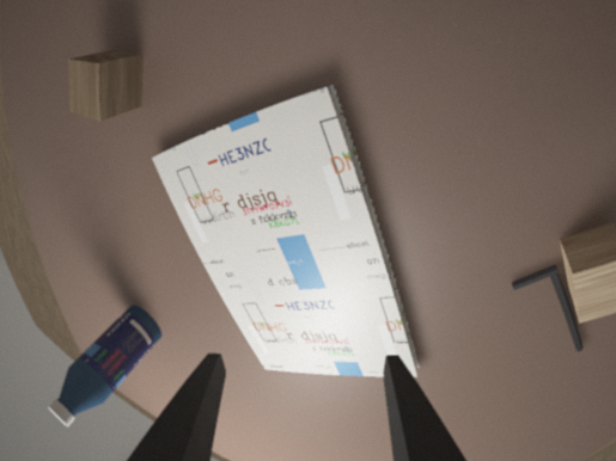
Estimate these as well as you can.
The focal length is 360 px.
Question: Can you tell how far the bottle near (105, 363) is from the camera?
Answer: 32.8cm

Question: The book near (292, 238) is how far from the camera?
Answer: 23.3cm

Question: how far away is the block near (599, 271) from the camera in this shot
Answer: 13.4cm

